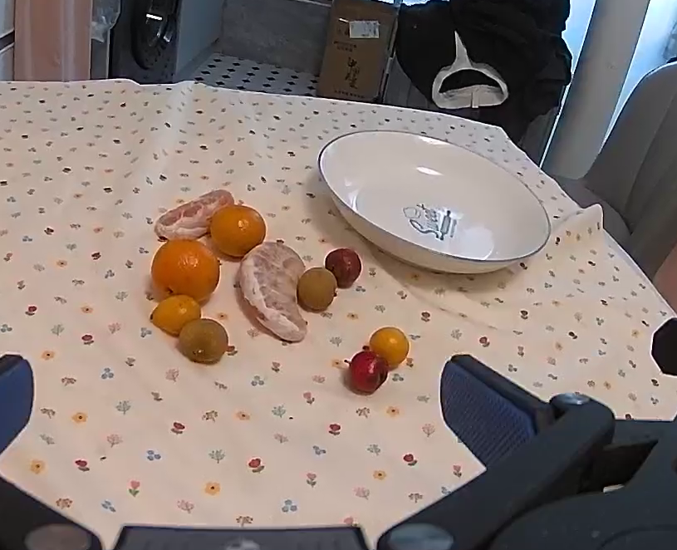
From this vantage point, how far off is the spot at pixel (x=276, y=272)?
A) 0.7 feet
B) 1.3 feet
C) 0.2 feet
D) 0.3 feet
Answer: B
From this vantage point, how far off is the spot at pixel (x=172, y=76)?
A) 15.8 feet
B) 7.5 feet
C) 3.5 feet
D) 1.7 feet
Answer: B
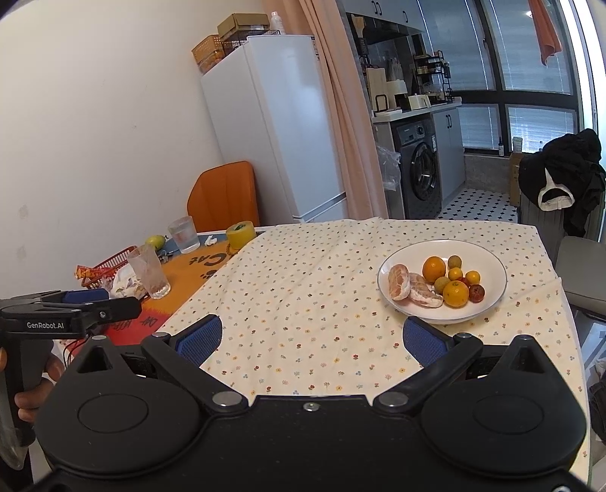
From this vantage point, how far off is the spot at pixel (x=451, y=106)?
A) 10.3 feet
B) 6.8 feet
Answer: B
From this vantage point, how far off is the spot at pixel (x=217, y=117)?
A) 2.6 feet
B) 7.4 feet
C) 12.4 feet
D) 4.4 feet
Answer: D
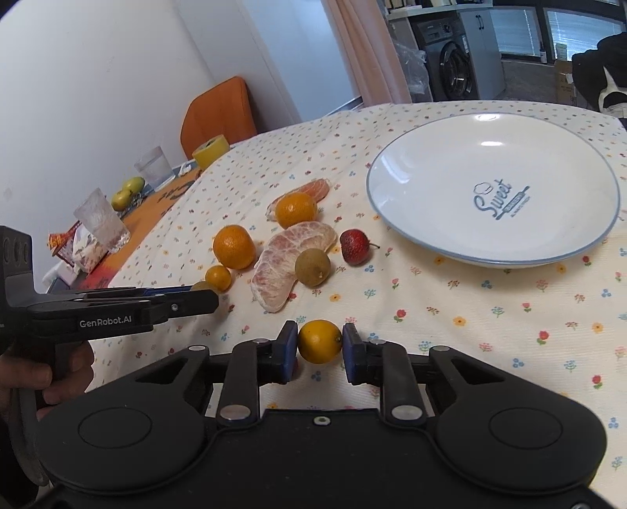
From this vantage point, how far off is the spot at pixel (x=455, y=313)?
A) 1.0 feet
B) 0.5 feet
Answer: B
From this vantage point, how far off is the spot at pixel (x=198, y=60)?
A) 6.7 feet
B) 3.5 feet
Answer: B
